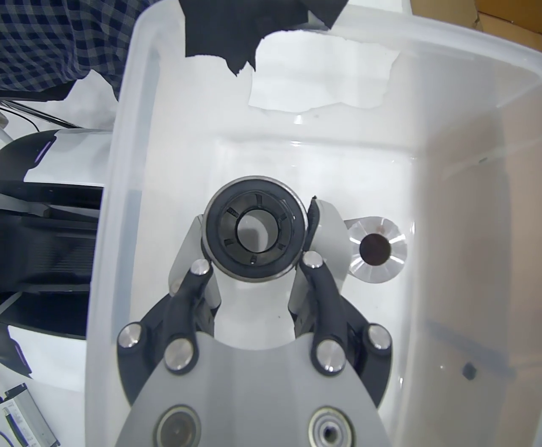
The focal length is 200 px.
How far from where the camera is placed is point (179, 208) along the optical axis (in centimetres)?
16.7

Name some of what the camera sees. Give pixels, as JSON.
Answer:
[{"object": "clear bin", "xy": [106, 211]}, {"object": "round bearing", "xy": [254, 231]}]

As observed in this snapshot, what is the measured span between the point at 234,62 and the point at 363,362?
13.5 centimetres

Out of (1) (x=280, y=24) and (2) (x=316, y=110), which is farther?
(2) (x=316, y=110)

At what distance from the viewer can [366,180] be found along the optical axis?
16.4 centimetres

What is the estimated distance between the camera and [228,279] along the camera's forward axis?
16.3 cm

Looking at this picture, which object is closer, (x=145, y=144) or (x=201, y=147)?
(x=145, y=144)

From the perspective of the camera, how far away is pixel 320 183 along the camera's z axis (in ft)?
0.55

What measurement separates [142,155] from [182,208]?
0.286 feet

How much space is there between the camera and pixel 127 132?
0.07m

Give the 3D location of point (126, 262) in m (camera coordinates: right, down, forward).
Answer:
(-0.052, 0.018, 0.078)

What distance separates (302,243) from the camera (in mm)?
100

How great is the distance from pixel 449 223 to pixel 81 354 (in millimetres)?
613

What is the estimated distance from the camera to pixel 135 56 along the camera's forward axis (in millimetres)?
76

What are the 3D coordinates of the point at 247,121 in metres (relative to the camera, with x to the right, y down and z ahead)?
(-0.009, -0.071, 0.150)

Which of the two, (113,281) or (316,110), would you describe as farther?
(316,110)

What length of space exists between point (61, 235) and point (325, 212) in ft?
1.90

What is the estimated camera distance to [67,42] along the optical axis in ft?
0.76
